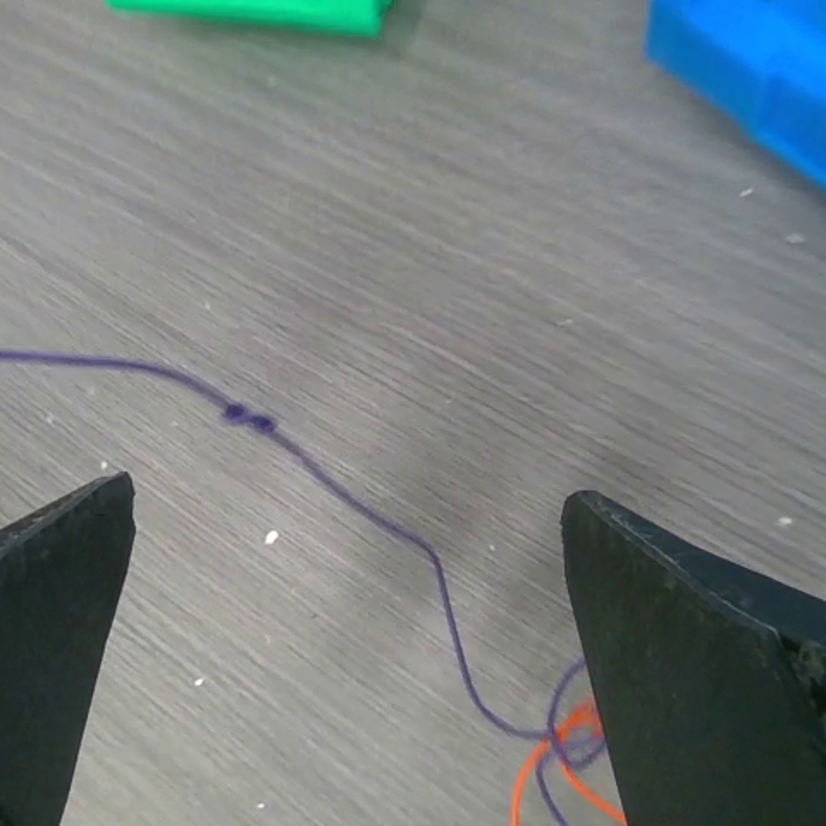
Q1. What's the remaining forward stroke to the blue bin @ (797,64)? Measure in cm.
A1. 11.2 centimeters.

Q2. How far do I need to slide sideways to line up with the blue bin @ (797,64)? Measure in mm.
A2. Right: 118 millimeters.

